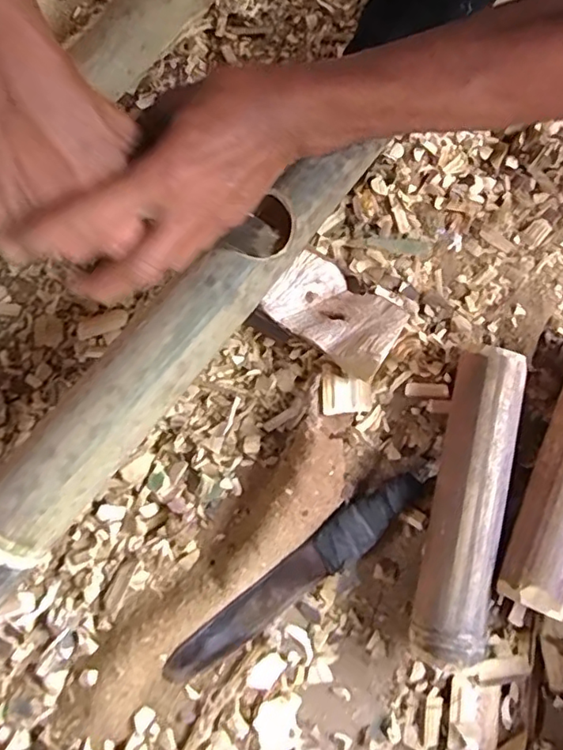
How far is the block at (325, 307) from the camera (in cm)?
51.8
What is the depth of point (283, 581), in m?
0.478
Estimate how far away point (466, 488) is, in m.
0.459
